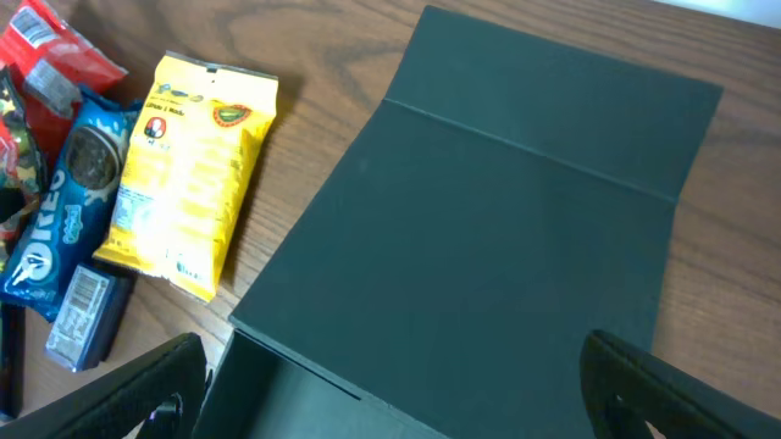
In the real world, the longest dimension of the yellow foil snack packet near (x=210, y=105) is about 17 cm.
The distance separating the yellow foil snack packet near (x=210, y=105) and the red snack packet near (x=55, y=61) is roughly 14 cm.
